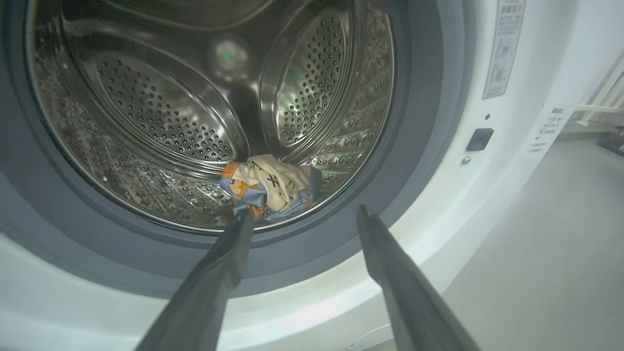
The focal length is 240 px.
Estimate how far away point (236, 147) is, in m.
0.516
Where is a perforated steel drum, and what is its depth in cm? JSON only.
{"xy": [181, 91], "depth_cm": 42.8}
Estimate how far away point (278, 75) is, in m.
0.444
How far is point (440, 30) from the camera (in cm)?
14.2
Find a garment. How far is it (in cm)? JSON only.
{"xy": [274, 186], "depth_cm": 30.5}
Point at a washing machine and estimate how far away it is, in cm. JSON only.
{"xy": [412, 95], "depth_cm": 19.4}
